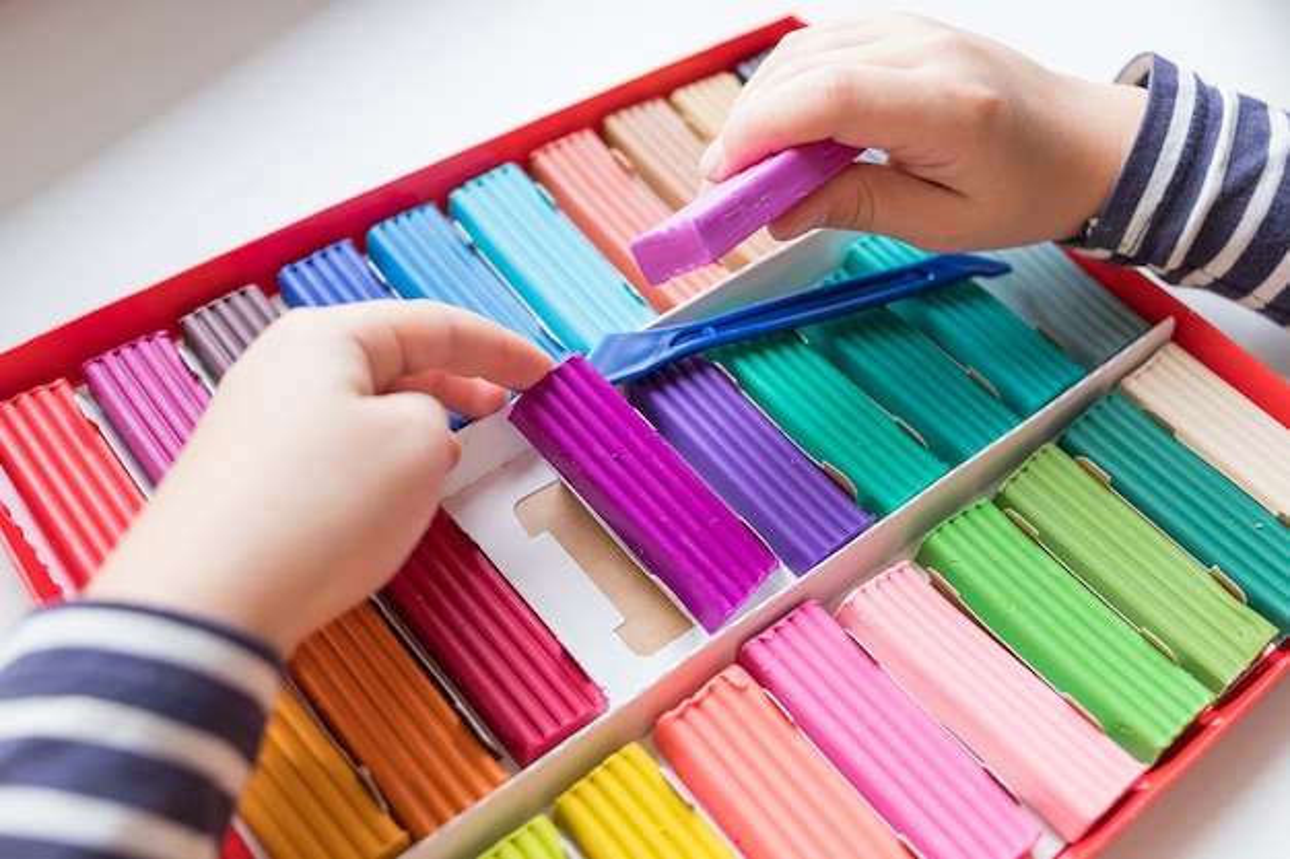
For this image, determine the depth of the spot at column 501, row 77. The depth is 545 mm.
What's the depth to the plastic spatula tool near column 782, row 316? The camera is 480 mm from the plastic spatula tool near column 782, row 316.
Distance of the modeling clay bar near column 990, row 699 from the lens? The depth is 426 mm.
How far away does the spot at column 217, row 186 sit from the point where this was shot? 503 mm.
